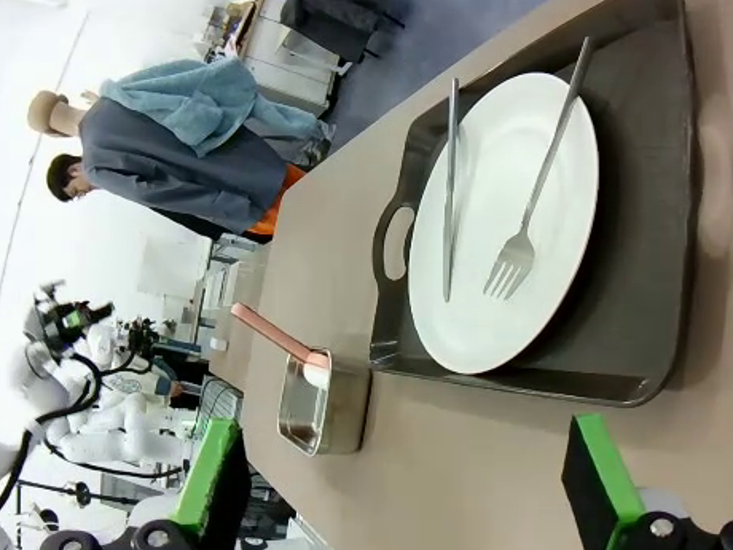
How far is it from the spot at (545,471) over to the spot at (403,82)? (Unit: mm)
2999 mm.
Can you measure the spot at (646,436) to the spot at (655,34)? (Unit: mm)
274 mm.
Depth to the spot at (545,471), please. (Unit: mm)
375 mm.
